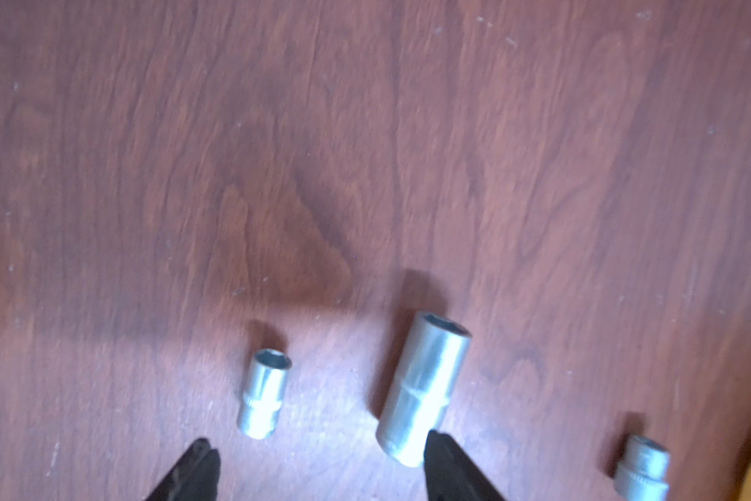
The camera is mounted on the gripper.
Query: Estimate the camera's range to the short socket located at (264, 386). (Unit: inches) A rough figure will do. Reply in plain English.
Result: It's roughly 5 inches from the lens.
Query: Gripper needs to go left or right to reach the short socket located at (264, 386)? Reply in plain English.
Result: My answer: left.
